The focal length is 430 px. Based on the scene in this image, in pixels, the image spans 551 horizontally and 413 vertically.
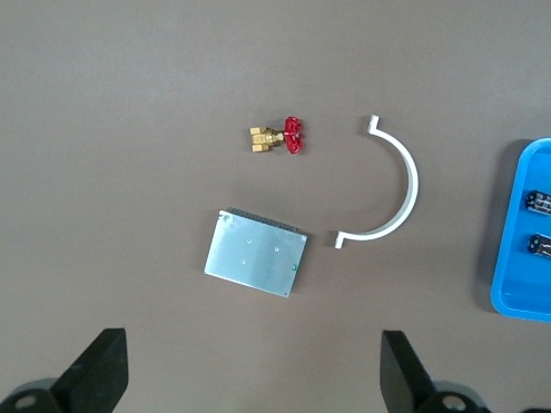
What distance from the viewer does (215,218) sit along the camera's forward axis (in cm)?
66.2

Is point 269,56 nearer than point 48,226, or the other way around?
point 269,56

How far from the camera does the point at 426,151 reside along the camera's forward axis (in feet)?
2.039

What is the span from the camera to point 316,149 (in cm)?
63.2

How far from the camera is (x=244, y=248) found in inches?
24.79

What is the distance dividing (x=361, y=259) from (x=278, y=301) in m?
0.143

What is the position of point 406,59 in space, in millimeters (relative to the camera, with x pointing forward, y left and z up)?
(599, -186, 208)

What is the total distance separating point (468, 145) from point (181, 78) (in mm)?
427

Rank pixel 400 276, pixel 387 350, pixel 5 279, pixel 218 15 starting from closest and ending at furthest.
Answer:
pixel 387 350 → pixel 218 15 → pixel 400 276 → pixel 5 279

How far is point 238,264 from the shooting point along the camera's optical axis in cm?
63.5

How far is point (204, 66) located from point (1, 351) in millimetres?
579

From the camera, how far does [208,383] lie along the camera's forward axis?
716 mm

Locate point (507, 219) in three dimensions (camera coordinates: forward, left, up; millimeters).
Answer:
(603, -327, -19)

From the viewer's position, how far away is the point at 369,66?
604 mm

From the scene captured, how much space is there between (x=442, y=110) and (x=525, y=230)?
219mm

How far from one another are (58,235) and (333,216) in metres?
0.432

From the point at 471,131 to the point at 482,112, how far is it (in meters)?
0.030

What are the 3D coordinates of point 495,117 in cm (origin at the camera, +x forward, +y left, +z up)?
(60.6, -31.5, 12.7)

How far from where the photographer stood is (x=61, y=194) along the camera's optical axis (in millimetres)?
671

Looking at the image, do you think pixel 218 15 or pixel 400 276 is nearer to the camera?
pixel 218 15

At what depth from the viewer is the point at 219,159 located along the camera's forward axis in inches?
25.37

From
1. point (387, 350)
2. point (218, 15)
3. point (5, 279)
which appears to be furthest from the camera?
point (5, 279)
